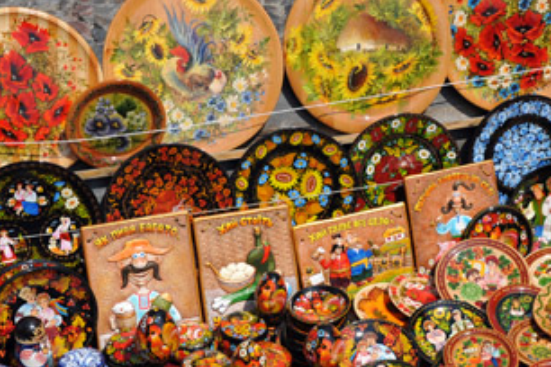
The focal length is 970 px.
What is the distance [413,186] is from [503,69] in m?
0.76

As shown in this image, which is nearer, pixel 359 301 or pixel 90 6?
pixel 359 301

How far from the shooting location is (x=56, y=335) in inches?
152

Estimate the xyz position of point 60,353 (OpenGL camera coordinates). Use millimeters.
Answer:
(-857, -679, -3860)

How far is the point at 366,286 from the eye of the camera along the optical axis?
4.13m

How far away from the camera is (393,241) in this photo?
166 inches

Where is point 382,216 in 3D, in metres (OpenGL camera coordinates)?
(0.47, -0.14, -4.17)

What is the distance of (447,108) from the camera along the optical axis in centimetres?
447

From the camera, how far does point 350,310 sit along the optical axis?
13.1 feet

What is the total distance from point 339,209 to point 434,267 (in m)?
0.50

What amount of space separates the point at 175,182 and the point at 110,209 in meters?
0.29

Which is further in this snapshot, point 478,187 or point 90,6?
point 90,6

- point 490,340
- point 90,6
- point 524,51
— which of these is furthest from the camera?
point 90,6

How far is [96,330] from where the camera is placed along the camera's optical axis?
12.8 ft

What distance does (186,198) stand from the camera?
4.13 m

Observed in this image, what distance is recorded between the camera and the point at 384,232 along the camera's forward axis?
4.20 m

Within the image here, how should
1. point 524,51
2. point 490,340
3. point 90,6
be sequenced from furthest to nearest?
point 90,6 → point 524,51 → point 490,340

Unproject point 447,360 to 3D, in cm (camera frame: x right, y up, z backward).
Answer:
(66, -68, -365)

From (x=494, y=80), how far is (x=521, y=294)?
3.44 feet

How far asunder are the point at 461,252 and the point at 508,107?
75 cm

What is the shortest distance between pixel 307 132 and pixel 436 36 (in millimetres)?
727

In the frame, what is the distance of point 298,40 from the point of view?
4187 mm

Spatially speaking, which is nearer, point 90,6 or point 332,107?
point 332,107
